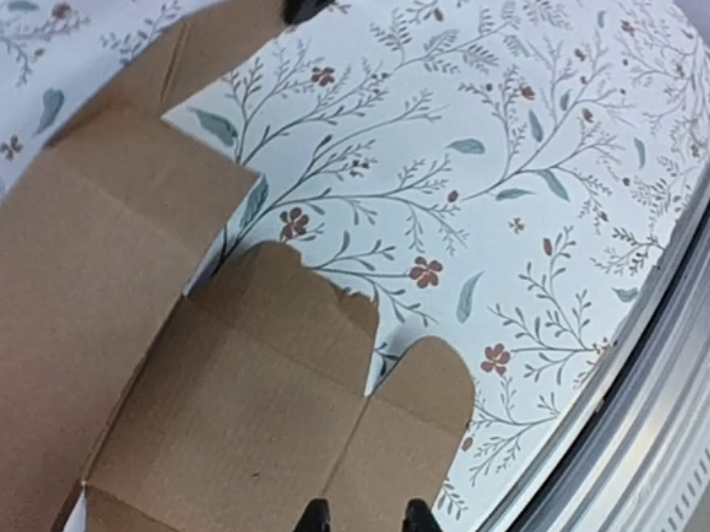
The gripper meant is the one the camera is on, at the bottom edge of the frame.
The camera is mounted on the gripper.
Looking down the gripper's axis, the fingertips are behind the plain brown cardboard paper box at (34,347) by 2.8 centimeters.
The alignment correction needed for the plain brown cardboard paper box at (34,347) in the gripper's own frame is 8.8 centimeters left and 2.2 centimeters up.
